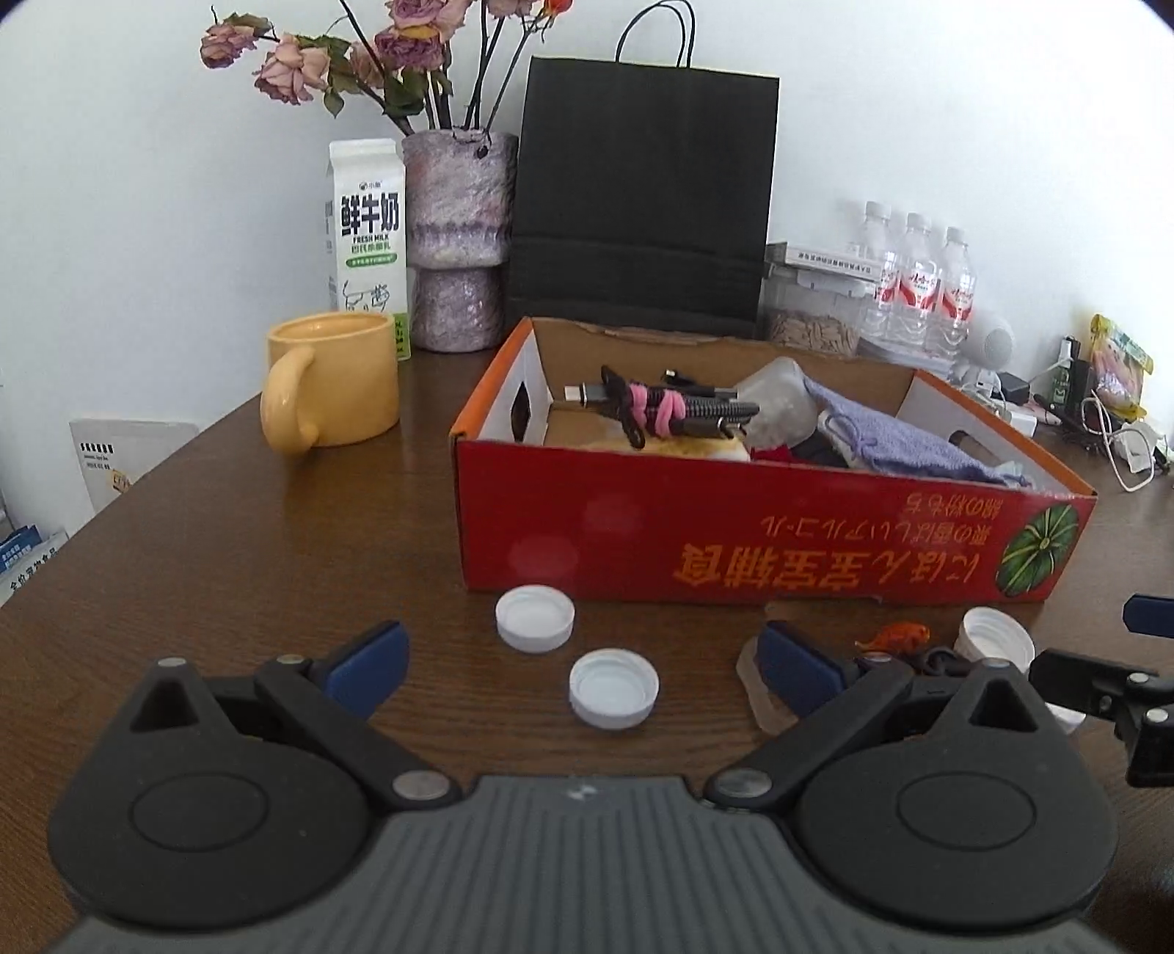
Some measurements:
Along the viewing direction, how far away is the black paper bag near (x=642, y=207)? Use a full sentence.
The distance between the lens and the black paper bag near (x=642, y=207) is 48.4 centimetres.

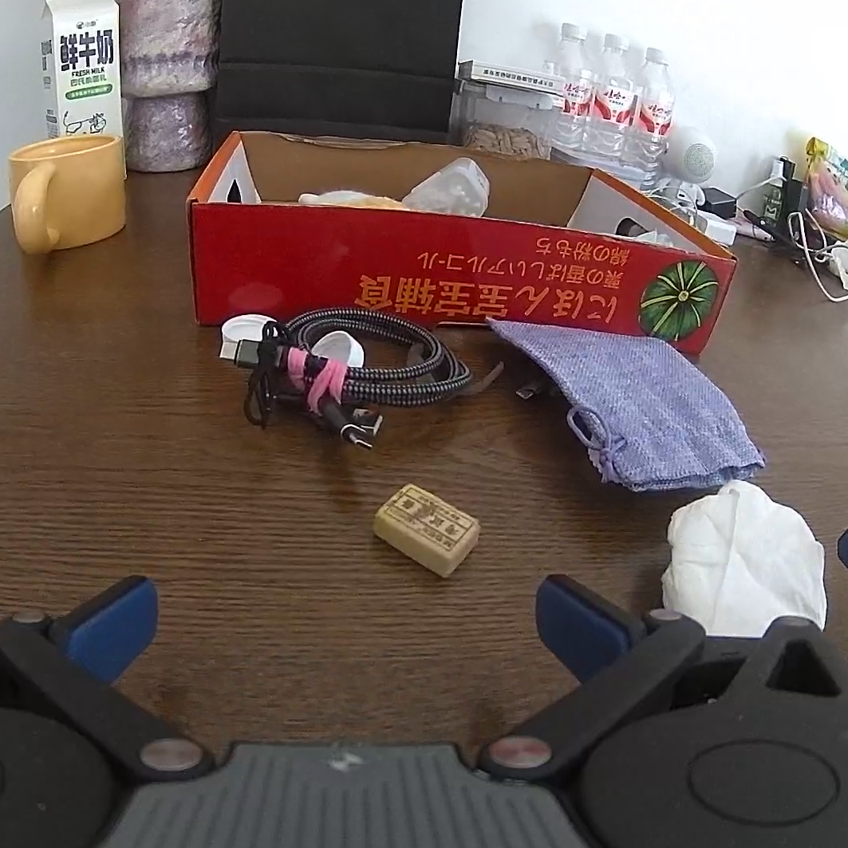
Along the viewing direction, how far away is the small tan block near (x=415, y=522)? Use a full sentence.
The distance between the lens and the small tan block near (x=415, y=522) is 19.8 centimetres.

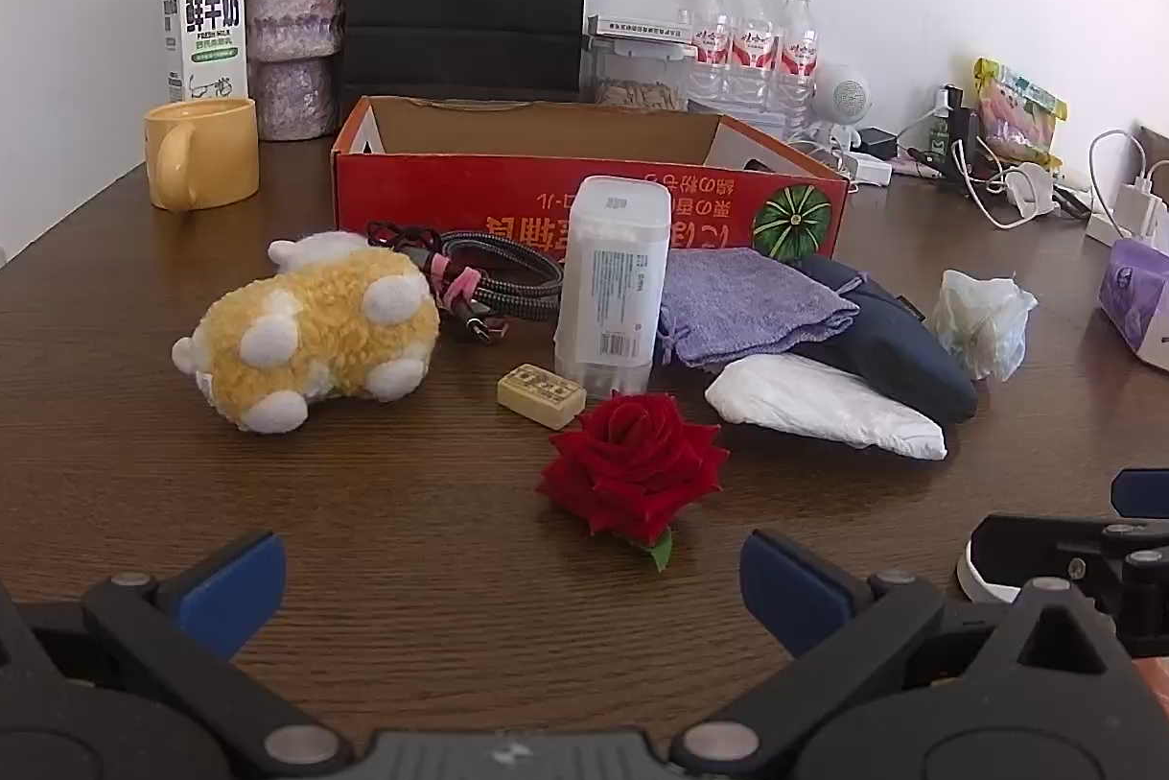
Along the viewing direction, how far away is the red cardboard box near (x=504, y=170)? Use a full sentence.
The distance between the lens and the red cardboard box near (x=504, y=170) is 39.7 centimetres.

